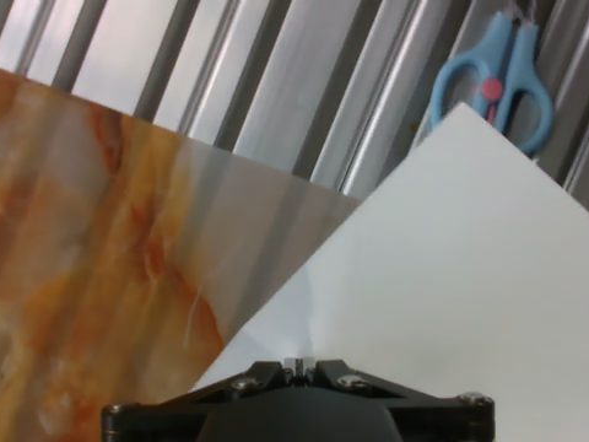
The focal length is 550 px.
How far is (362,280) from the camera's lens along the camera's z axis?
10.34 inches

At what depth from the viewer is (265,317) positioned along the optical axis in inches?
10.52

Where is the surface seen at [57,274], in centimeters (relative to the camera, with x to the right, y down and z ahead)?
(-11.3, 2.5, 27.0)

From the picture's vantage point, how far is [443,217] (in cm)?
25.8

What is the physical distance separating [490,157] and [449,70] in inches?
1.79

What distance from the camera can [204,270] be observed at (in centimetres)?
27.1

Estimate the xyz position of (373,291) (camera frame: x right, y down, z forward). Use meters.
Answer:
(0.038, 0.034, 0.263)

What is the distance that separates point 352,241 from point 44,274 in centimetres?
14.8

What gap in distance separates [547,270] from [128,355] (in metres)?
0.204

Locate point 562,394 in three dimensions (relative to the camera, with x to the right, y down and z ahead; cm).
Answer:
(12.7, 8.2, 26.2)

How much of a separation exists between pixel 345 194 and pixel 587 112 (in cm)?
12.4

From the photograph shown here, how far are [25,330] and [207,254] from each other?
3.71 inches

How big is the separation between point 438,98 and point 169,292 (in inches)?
6.27

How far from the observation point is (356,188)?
10.67 inches

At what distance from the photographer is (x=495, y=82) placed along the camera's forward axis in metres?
0.259

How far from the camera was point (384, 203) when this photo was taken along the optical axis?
0.847 feet

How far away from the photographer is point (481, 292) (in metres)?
0.261

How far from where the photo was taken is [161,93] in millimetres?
267
